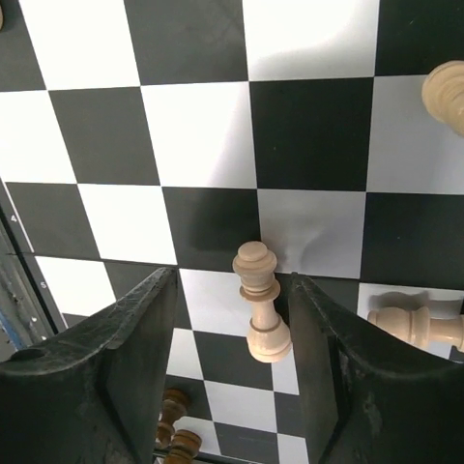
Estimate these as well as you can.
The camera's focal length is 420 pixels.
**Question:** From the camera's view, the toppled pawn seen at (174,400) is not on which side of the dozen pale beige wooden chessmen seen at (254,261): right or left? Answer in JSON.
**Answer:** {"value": "right"}

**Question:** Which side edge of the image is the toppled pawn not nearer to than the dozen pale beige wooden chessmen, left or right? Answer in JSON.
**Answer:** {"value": "right"}

